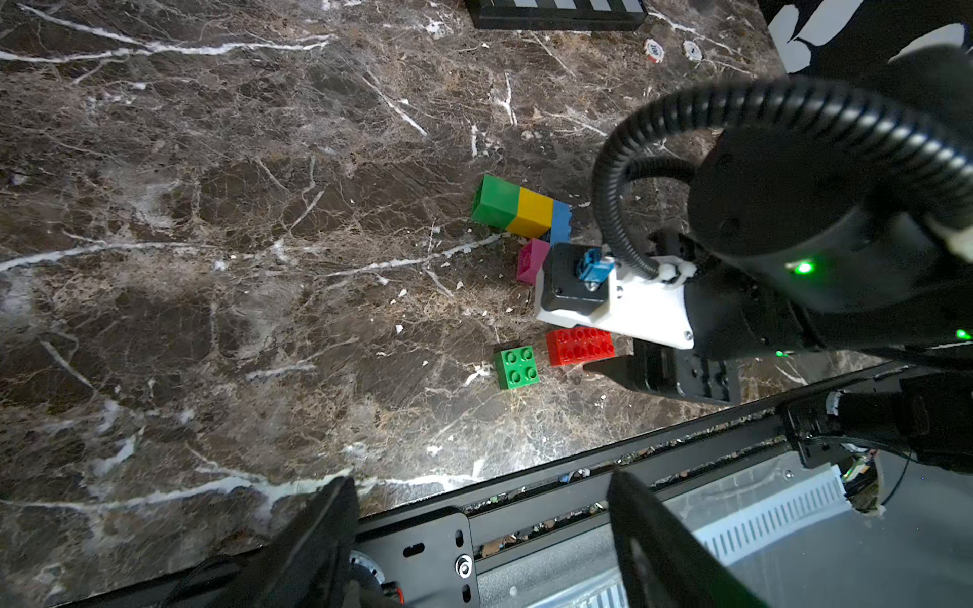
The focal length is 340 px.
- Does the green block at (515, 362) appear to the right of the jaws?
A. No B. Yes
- B. Yes
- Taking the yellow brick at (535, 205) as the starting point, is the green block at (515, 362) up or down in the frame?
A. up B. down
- B. down
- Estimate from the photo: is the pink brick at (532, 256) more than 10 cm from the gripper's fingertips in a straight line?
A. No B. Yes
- B. Yes
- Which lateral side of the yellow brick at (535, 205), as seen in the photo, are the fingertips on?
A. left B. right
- A. left
